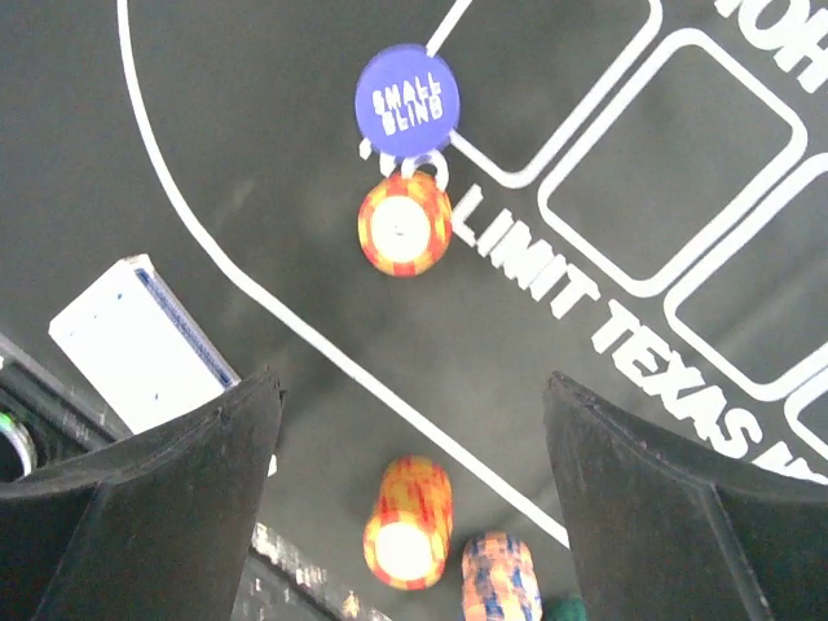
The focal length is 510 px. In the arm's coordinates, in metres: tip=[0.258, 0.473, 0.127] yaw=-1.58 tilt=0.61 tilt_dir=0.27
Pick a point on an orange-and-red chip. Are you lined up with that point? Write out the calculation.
Orange-and-red chip: pixel (406, 212)
Spot straight below the gripper: (453, 295)
Error right in the image: about -0.019 m
Error up in the image: about 0.042 m
Image right, in the arm's axes = (cos(yaw), sin(yaw)) = (cos(-1.58), sin(-1.58)) = (-0.009, -1.000)
Image up, in the arm's axes = (-sin(yaw), cos(yaw)) = (1.000, -0.009)
Move = error right * image right + error up * image up = -0.019 * (-0.009, -1.000) + 0.042 * (1.000, -0.009) = (0.042, 0.019) m
Target = tip + move = (0.258, 0.473) + (0.042, 0.019) = (0.300, 0.492) m
Length of the move = sqrt(0.042^2 + 0.019^2) = 0.046 m
Lined up (within 0.02 m)? 0.046 >= 0.02, so no
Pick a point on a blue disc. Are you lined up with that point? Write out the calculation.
Blue disc: pixel (406, 97)
Spot straight below the gripper: (453, 295)
Error right in the image: about -0.022 m
Error up in the image: about 0.092 m
Image right, in the arm's axes = (cos(yaw), sin(yaw)) = (cos(-1.58), sin(-1.58)) = (-0.009, -1.000)
Image up, in the arm's axes = (-sin(yaw), cos(yaw)) = (1.000, -0.009)
Move = error right * image right + error up * image up = -0.022 * (-0.009, -1.000) + 0.092 * (1.000, -0.009) = (0.092, 0.021) m
Target = tip + move = (0.258, 0.473) + (0.092, 0.021) = (0.350, 0.494) m
Length of the move = sqrt(0.092^2 + 0.021^2) = 0.094 m
Lined up (within 0.02 m)? 0.094 >= 0.02, so no
